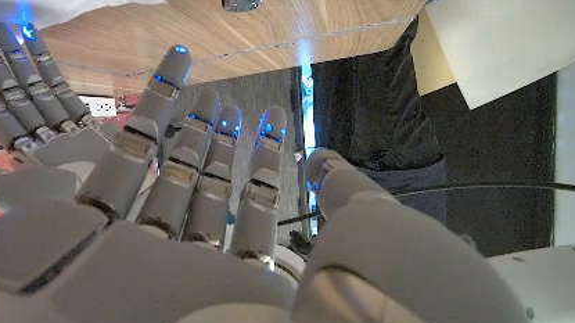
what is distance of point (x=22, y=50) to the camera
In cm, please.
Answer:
About 23.2 centimeters from the camera.
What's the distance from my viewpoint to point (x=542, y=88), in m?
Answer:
I'd say 1.638 meters.
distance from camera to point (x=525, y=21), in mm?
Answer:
About 1571 millimeters.
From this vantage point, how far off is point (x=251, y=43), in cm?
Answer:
Around 44.6 centimeters.
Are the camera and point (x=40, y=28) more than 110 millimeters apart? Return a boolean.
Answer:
True
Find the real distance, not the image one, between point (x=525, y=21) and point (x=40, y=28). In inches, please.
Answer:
Roughly 73.2 inches in a straight line.
